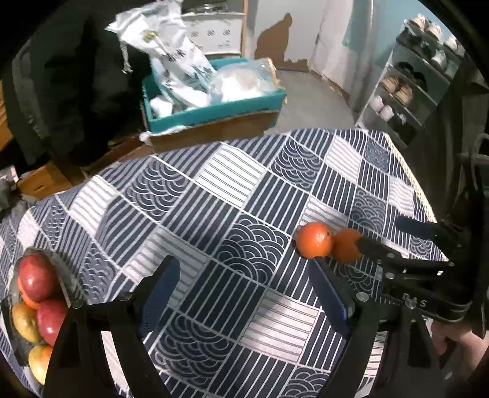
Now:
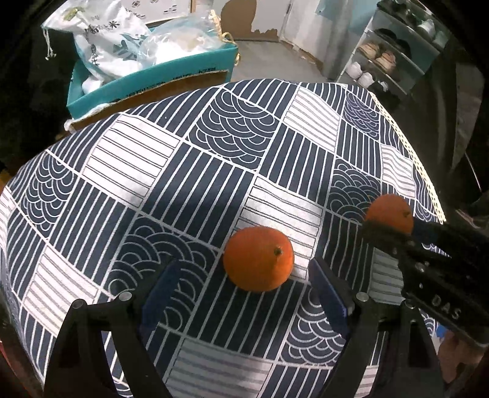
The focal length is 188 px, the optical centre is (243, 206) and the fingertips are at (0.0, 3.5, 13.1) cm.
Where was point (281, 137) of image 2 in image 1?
[323, 172]
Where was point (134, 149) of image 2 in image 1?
[236, 170]
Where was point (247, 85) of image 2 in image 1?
[303, 134]
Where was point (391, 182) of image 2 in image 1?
[394, 203]
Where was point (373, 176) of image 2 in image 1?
[381, 199]
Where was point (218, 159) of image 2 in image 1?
[288, 184]
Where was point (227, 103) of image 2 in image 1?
[292, 148]
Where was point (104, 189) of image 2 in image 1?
[214, 193]
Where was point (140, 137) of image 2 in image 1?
[240, 163]
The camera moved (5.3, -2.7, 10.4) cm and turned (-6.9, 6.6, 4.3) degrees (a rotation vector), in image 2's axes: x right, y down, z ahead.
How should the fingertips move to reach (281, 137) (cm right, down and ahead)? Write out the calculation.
In image 1: (323, 172)
Lens distortion: too large to triangulate
Depth ~ 17.9 cm
Right of the camera ~ 3.8 cm
Down from the camera ~ -6.9 cm
Offset = (right, down, depth) - fingertips = (3.8, -6.9, 17.9) - (0.0, 3.5, 13.1) = (3.8, -10.4, 4.8) cm
Between the fingers? no
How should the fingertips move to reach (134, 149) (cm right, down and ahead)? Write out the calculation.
In image 1: (236, 170)
Lens distortion: too large to triangulate
Depth ~ 14.0 cm
Right of the camera ~ -9.6 cm
Down from the camera ~ -5.0 cm
Offset = (right, down, depth) - fingertips = (-9.6, -5.0, 14.0) - (0.0, 3.5, 13.1) = (-9.6, -8.5, 0.9) cm
Between the fingers? no
